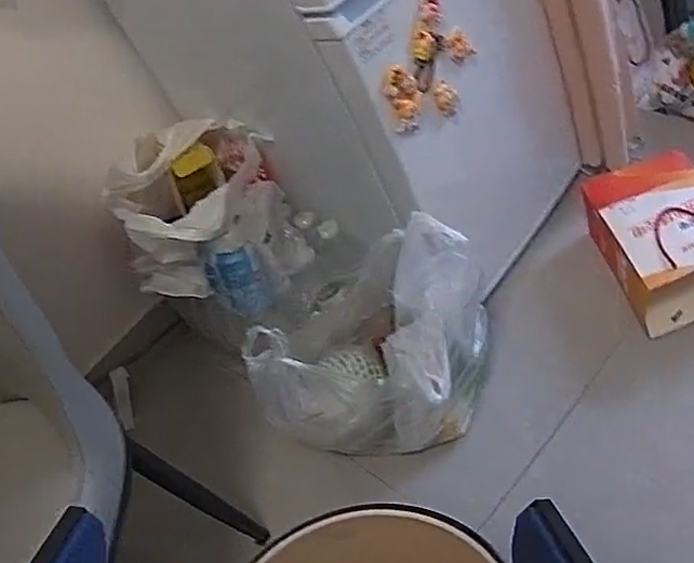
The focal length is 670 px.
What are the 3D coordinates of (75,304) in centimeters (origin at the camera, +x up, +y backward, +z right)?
(-3.8, -119.5, -51.7)

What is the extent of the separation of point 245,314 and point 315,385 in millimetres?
178

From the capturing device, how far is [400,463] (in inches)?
37.70

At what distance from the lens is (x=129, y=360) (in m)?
1.32

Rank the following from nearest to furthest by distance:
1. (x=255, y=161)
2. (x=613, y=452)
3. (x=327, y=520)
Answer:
(x=327, y=520), (x=613, y=452), (x=255, y=161)

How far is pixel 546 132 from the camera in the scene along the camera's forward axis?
1091mm

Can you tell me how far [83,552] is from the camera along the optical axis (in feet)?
0.30

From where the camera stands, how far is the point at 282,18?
2.550ft

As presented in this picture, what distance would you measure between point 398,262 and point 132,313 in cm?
65.9

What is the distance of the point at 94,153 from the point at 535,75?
2.546ft

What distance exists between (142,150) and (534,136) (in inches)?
26.22

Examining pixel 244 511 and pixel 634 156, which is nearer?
pixel 244 511

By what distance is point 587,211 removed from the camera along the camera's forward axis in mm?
1059

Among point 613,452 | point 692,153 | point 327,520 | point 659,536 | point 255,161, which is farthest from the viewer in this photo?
point 692,153

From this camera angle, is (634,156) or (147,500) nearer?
(147,500)

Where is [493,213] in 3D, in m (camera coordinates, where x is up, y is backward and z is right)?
(0.109, -1.035, 0.232)

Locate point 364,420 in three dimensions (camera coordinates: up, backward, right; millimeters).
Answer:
(-186, -879, 25)

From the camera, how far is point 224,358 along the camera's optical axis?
1.25 meters

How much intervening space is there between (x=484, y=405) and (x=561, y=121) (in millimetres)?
521

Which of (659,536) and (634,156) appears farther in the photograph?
(634,156)

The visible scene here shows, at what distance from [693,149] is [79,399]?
45.83 inches

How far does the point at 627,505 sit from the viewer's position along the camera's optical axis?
2.576 ft

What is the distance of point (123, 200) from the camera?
1.08 meters
